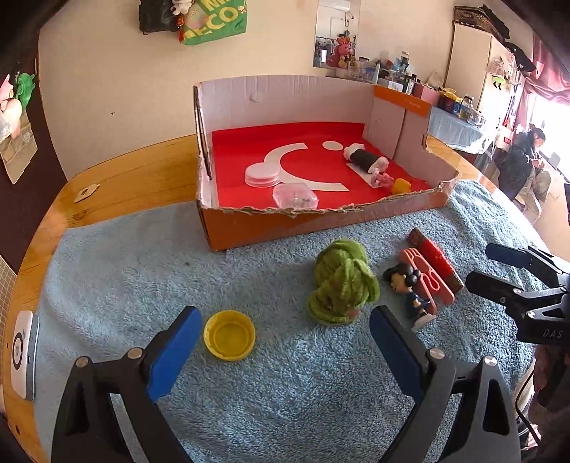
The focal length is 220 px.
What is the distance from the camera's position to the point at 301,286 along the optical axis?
0.500 ft

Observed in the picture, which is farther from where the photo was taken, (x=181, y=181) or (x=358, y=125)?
(x=358, y=125)

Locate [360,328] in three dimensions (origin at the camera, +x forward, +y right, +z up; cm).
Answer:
(13.2, 5.0, -5.5)

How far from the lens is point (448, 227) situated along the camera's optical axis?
7.79 inches

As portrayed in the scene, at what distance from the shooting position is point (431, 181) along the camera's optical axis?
0.231 meters

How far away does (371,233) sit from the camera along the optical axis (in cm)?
19.1

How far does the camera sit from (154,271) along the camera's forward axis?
153 mm

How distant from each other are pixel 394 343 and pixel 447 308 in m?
0.106

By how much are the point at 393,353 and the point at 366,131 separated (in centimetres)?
36.8

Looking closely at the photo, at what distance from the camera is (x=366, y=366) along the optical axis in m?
0.115

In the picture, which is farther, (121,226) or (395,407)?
(121,226)

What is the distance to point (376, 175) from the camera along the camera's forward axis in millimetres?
226

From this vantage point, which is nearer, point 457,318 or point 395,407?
point 395,407

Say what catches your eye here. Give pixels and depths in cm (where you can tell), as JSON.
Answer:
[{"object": "clear plastic case", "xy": [295, 195]}, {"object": "black-and-white roll", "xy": [363, 159], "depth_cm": 25.3}, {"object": "red thread spool", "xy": [436, 258]}, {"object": "round wooden table", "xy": [143, 175], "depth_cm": 26.2}, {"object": "blue towel", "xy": [107, 271], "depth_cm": 14.8}, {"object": "pink plastic clip", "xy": [426, 276], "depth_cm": 14.5}]

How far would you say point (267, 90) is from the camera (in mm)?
252

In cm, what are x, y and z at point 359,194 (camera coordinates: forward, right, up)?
(21.9, 7.9, 5.4)

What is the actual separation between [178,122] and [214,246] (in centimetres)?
122.4

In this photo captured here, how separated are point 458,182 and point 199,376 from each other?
436 millimetres
